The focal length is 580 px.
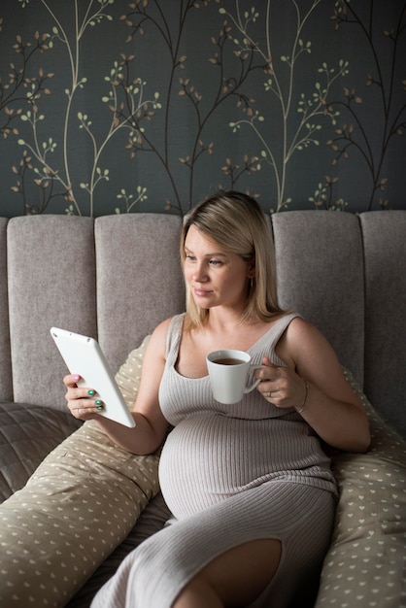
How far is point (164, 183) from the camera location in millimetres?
2148

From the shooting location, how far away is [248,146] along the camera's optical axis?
6.95 ft

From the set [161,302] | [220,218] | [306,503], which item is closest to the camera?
[306,503]

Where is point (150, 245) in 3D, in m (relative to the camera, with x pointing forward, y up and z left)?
(1.92, 0.19, 0.17)

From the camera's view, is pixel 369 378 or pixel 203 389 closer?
pixel 203 389

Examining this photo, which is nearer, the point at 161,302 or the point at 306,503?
the point at 306,503

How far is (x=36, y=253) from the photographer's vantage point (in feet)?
6.38

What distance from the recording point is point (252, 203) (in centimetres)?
151

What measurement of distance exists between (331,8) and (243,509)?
1.71 m

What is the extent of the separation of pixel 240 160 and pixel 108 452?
1159 mm

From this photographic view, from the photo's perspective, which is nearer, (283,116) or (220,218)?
(220,218)

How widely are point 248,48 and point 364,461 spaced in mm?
1452

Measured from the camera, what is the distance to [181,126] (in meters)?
2.11

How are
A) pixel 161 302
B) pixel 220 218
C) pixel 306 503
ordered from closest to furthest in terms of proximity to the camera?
pixel 306 503, pixel 220 218, pixel 161 302

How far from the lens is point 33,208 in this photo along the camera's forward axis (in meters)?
2.21

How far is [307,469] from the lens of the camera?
1.35 metres

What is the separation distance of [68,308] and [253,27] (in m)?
1.17

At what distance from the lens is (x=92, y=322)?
1.96 meters

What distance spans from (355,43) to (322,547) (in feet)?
5.49

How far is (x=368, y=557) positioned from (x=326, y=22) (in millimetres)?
1737

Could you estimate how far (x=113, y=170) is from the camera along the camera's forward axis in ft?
7.06

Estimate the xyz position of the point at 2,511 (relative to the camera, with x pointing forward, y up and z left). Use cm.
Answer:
(127, -46, 44)

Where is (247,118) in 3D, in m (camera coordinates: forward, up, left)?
(2.10, 0.67, -0.16)
